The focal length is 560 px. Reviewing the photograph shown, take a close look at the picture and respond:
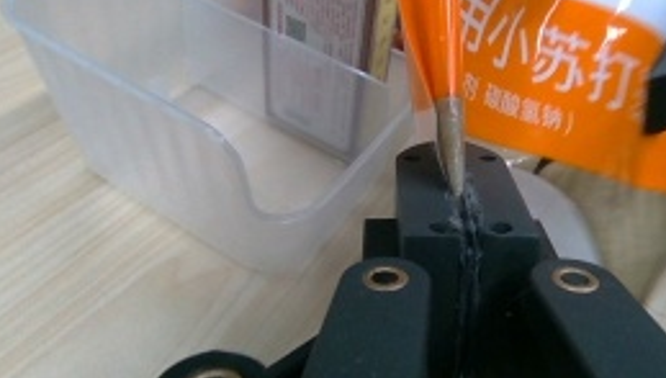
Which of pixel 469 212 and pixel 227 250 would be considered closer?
pixel 469 212

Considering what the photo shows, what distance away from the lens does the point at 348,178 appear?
23.3cm

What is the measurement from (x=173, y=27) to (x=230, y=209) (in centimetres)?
14.0

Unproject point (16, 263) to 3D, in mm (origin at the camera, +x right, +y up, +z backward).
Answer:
(-133, -31, -254)

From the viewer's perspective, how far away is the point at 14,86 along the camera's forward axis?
326 millimetres

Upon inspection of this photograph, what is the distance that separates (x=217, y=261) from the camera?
0.260 meters

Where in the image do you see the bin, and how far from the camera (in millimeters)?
(147,104), 197 millimeters

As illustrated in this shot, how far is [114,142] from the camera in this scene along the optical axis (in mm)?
243

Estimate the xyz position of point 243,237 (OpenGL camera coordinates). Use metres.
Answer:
(-0.036, -0.020, -0.235)

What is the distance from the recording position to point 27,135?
0.302 metres

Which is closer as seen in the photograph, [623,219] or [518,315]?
[518,315]

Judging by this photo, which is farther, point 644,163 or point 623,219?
point 623,219

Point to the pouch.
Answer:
[546,14]

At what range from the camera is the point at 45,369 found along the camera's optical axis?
0.226 metres

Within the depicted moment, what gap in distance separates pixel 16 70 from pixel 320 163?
18.3 cm

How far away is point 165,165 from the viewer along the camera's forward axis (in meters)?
0.226

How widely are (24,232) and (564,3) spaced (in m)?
0.243

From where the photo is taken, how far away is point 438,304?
0.265ft
